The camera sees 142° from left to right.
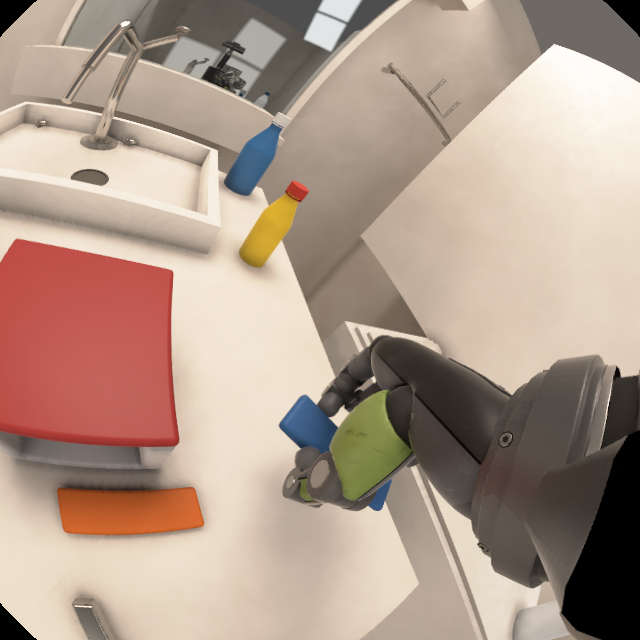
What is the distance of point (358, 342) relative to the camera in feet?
1.39

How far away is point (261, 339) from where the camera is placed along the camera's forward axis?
27.8cm

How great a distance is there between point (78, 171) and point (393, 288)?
1.34 meters

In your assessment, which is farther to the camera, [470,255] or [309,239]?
[309,239]

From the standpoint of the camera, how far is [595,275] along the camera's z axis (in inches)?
13.34

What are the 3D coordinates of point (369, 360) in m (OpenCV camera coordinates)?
(0.028, 0.023, 0.144)

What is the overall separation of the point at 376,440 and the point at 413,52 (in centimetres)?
137.9

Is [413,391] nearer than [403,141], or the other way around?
[413,391]

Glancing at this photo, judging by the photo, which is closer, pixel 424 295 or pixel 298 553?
pixel 298 553

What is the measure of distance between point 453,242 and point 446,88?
3.174 ft

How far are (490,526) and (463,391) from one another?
0.130ft

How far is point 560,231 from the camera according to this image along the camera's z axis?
40.8 cm

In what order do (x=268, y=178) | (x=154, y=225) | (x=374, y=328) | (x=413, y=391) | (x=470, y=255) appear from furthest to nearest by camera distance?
(x=268, y=178) > (x=470, y=255) > (x=374, y=328) > (x=154, y=225) > (x=413, y=391)

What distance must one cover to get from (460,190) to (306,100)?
2.090 feet

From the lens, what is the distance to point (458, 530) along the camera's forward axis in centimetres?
25.5

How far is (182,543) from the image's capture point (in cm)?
10.7

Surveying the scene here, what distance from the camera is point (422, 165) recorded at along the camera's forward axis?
1.18 metres

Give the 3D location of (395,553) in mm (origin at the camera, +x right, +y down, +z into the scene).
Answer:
(80, 249, 186)

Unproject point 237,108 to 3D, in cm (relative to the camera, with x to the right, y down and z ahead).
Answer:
(-24.8, -63.5, 56.1)

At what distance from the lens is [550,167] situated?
0.41m

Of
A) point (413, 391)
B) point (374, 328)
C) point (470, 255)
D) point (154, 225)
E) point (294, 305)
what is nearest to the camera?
point (413, 391)

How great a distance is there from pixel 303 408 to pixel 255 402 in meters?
0.09

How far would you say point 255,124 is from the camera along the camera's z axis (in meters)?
0.63
